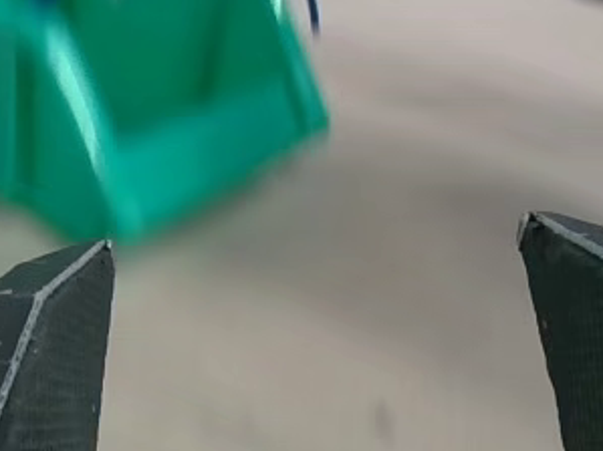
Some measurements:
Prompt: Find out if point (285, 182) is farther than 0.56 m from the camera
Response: No.

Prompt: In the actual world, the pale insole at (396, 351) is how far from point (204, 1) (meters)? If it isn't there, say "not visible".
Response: not visible

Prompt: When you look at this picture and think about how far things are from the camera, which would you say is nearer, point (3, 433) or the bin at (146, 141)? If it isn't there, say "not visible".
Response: Point (3, 433).

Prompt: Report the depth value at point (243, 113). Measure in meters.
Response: 0.287 m.

